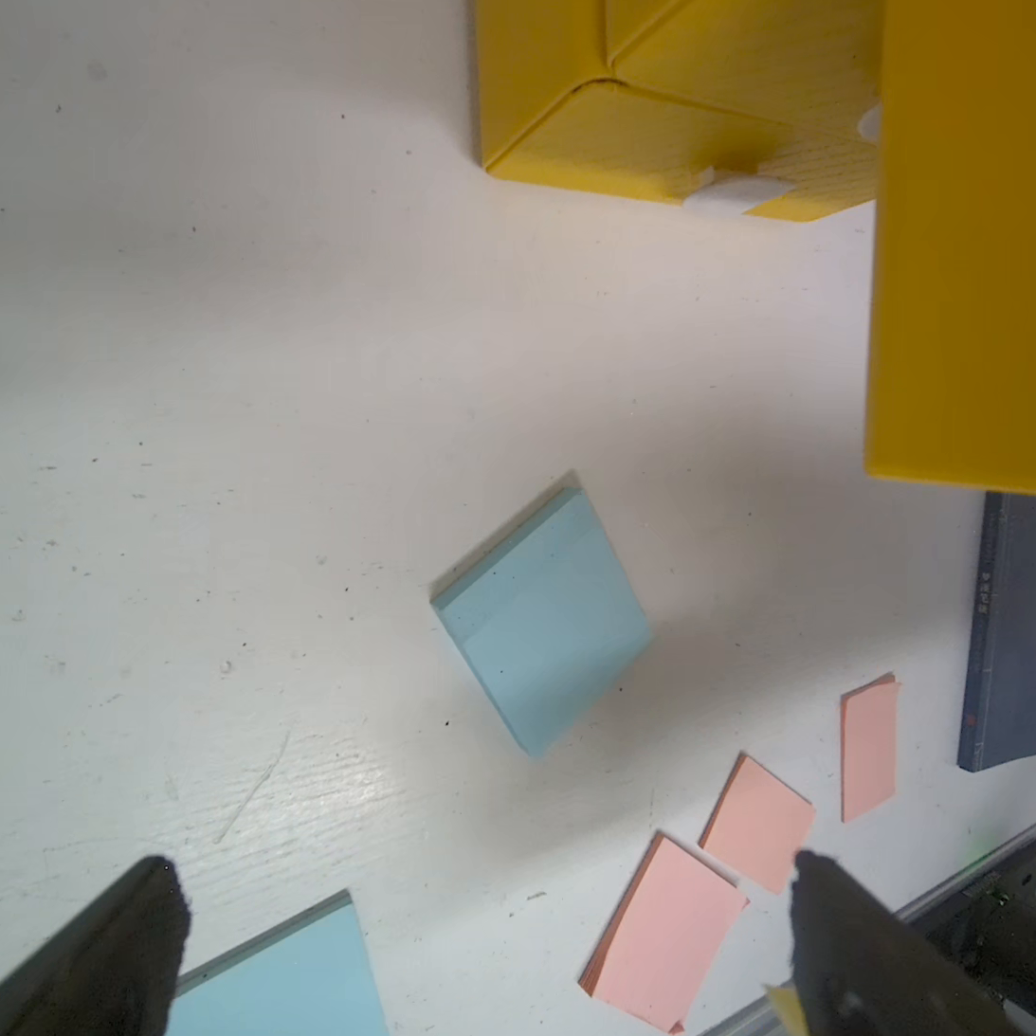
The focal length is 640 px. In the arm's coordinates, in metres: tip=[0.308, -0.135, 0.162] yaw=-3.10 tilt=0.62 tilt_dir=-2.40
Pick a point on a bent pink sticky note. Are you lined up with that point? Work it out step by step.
Bent pink sticky note: at (680, 905)
Spot straight below the gripper: (300, 645)
Error right in the picture ≈ 0.187 m
Error up in the picture ≈ -0.153 m
Picture right, in the arm's axes = (cos(yaw), sin(yaw)) = (cos(-3.10), sin(-3.10)) = (-0.999, -0.042)
Picture up, in the arm's axes = (-sin(yaw), cos(yaw)) = (0.042, -0.999)
Move = error right · picture right + error up · picture up = 0.187 · (-0.999, -0.042) + (-0.153) · (0.042, -0.999) = (-0.193, 0.145) m
New position = tip + move = (0.308, -0.135) + (-0.193, 0.145) = (0.115, 0.010) m
Length of the move = √((-0.193)² + 0.145²) = 0.241 m
Lined up (within 0.02 m)? 0.241 ≥ 0.02, so no
